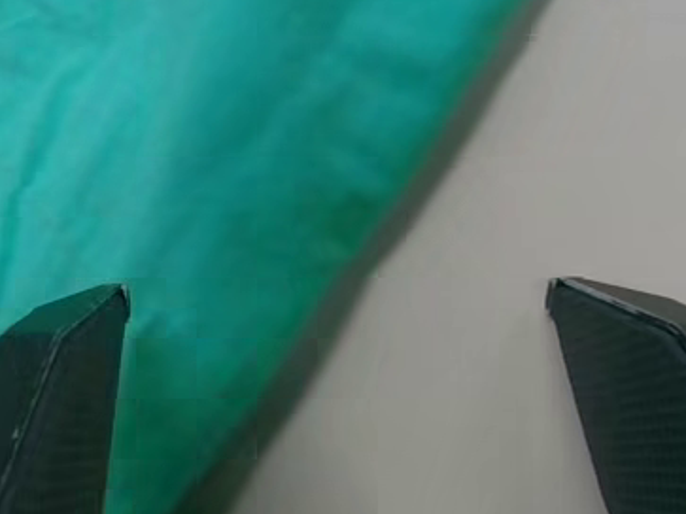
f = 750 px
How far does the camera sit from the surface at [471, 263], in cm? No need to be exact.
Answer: Its depth is about 11 centimeters.
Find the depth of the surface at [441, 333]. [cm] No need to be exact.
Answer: 11 centimeters.
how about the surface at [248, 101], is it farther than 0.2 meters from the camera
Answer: no
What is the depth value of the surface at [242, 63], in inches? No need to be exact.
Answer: It's 4 inches away.
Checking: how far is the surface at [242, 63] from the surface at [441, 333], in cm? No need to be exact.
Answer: Looks like 5 centimeters.
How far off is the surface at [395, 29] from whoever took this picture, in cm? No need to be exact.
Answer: It's about 10 centimeters away.
